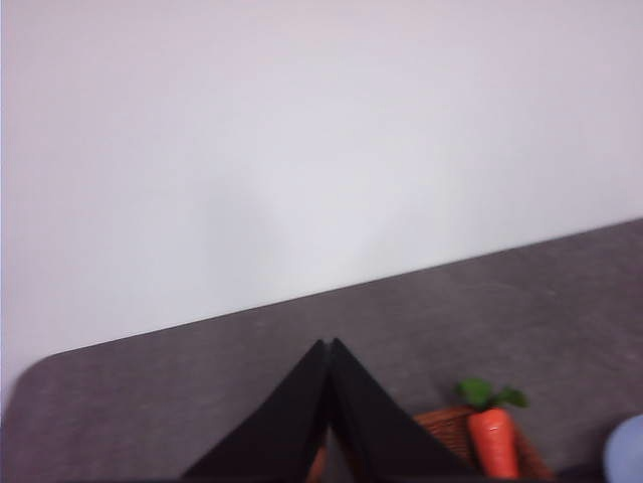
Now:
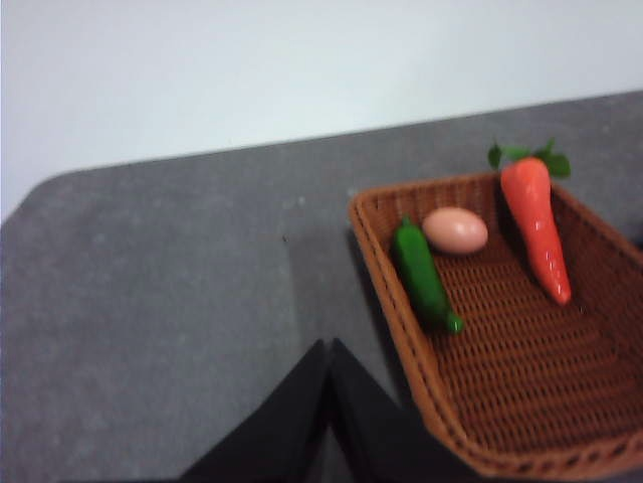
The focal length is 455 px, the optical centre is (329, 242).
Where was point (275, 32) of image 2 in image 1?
[248, 225]
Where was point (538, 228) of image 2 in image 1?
out of view
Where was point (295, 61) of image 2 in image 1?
[268, 245]
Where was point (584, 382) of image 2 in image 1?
out of view
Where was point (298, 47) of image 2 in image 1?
[270, 234]
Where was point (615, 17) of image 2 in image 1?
[552, 181]
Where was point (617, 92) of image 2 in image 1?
[558, 236]
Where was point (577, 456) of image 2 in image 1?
out of view
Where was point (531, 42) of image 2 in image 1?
[480, 208]
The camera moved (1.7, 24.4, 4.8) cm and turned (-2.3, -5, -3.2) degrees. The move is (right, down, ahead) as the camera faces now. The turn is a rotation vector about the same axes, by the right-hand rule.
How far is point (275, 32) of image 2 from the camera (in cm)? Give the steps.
In image 1: (248, 225)
Lens distortion: small
With the camera's turn undone = (248, 225) rotated by (2.3, 5, 3.2) degrees = (290, 204)
Parallax in y = 204 - 32 = 172 px
Pixels from centre = 204 - 242 = -38 px
Depth = (focal length * move down - pixels from centre * move ahead) / parallax = (455 * 24.4 - (-38) * 4.8) / 172 = (11102 - (-182.4)) / 172 = 11284.4 / 172 = 65.6 cm
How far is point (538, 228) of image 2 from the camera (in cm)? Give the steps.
In image 1: out of view, so can't triangulate
Depth by eye ~ 39.1 cm
